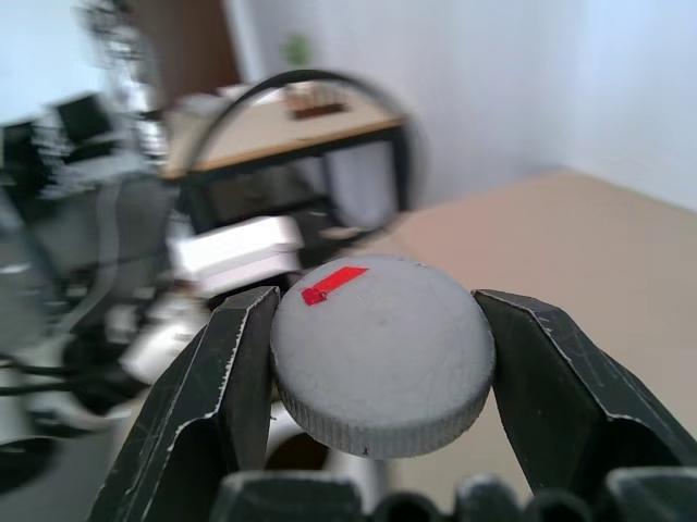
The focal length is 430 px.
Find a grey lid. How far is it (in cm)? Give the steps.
Pixel: (380, 360)
Edge pixels: (273, 357), (494, 357)
Size in pixels = 494 - 273 = 221 px
Real size ≈ 4.4 cm
Depth = focal length · real size / size in pixels = 430 · 4.4 / 221 = 8.6 cm
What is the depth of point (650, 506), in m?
0.052
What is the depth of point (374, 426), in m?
0.074
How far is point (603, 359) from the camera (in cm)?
6.6
